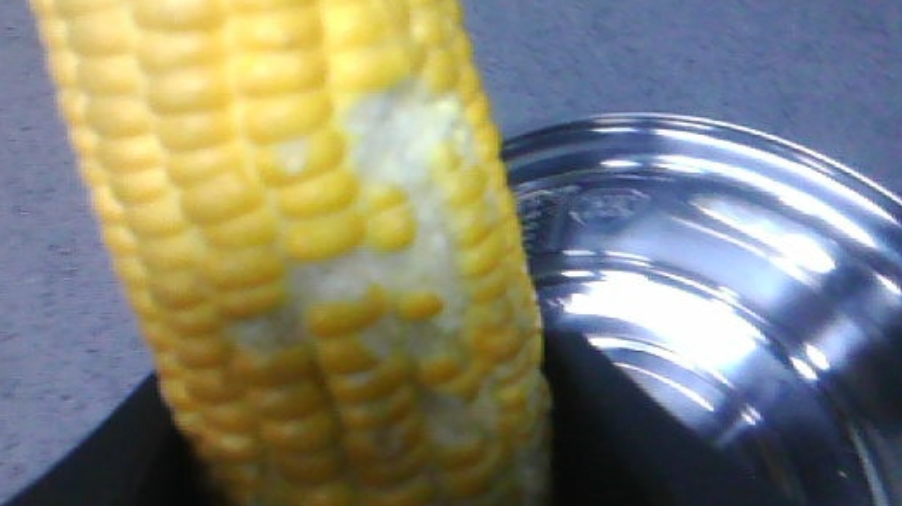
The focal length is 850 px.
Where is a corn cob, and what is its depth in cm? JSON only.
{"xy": [270, 97], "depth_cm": 7.9}
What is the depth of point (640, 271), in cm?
35.8
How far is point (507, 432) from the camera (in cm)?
9.7
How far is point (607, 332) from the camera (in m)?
0.371
